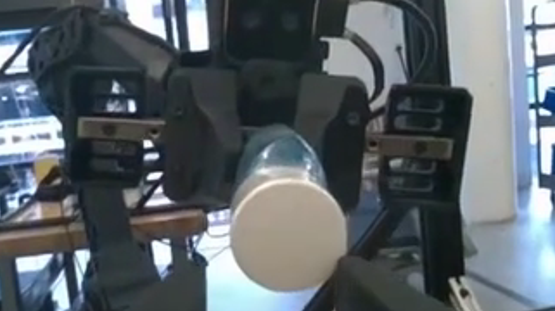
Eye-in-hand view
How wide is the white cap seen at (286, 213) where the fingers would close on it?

23 mm

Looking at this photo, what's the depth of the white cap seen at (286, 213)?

111 mm

